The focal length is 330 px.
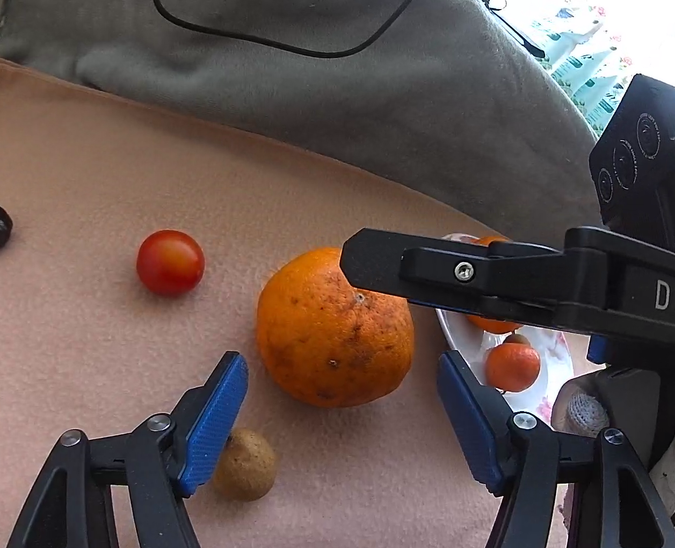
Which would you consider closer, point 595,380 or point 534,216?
point 595,380

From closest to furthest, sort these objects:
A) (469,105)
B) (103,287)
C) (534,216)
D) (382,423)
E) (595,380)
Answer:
(595,380), (103,287), (382,423), (469,105), (534,216)

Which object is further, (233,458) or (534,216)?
(534,216)

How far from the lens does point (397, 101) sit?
21.3 cm

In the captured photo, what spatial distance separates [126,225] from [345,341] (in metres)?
0.133

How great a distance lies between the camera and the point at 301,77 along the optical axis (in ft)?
0.644

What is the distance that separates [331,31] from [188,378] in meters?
0.222

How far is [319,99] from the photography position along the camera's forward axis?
20.7 centimetres

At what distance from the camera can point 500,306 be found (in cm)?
7.3

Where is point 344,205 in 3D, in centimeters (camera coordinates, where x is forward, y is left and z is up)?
(25.3, -0.5, 5.3)

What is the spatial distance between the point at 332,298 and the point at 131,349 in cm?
9.2

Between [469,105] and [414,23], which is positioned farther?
[469,105]

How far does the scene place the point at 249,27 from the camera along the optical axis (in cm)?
16.8

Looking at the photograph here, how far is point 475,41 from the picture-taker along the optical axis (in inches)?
7.22

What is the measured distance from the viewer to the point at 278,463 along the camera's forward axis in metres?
0.126

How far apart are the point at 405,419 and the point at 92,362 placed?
16.2cm

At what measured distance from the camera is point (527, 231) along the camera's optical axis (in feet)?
1.212

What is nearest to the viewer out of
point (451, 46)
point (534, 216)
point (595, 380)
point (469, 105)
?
point (595, 380)

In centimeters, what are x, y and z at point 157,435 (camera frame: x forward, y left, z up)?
(6.7, 4.5, -4.1)

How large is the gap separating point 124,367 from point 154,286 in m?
0.040

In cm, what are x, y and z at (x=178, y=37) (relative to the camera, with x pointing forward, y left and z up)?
(16.7, 11.3, 16.4)

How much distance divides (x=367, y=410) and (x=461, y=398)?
0.085m

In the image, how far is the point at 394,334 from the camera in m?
0.133
